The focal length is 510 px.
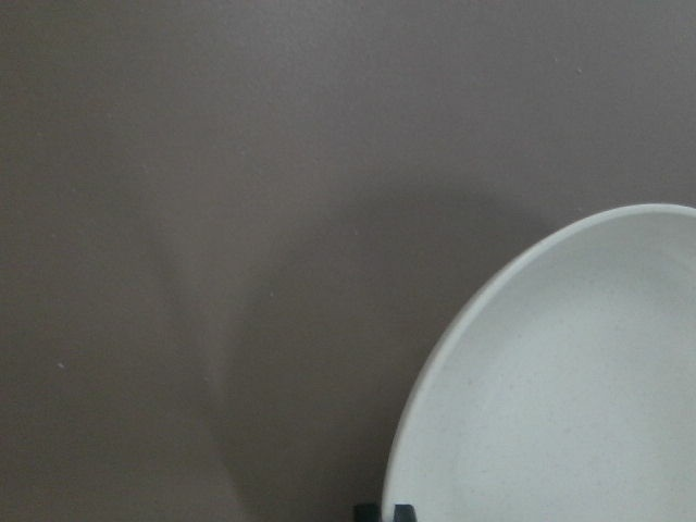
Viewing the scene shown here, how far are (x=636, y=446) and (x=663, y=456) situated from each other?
0.02 meters

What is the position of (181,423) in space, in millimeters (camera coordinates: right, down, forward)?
(-65, 62, 197)

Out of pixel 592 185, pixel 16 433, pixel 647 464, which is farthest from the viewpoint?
pixel 592 185

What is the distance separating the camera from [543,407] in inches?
7.98

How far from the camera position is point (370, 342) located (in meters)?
0.22

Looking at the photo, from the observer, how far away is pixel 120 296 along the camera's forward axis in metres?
0.20

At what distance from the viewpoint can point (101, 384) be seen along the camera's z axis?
0.625 feet

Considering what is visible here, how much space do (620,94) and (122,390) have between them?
10.98 inches

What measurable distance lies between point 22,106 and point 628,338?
260 mm

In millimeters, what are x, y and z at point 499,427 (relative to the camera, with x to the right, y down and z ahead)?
(59, 64, 197)

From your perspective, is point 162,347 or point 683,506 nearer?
point 162,347

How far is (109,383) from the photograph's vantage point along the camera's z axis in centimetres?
19.1

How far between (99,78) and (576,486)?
0.25m

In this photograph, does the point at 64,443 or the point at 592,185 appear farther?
the point at 592,185

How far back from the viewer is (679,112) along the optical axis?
0.911 ft

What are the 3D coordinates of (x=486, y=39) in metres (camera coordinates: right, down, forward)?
(0.068, -0.110, 0.248)

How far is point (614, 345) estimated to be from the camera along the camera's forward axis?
0.21m

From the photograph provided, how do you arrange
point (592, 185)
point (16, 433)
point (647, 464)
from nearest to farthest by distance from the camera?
point (16, 433) < point (647, 464) < point (592, 185)

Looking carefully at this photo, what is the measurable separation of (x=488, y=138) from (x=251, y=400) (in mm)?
162

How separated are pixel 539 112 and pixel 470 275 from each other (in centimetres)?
9.2

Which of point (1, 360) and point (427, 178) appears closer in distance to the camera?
point (1, 360)

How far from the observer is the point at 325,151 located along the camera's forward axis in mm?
222

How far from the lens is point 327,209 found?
8.64 inches
